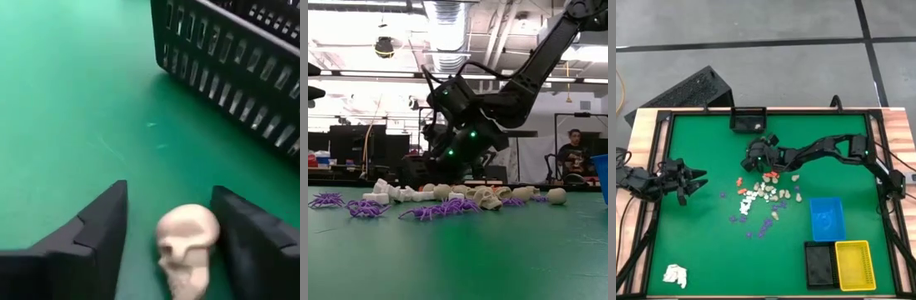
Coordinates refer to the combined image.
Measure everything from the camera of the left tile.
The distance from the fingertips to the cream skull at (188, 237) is 23 mm.
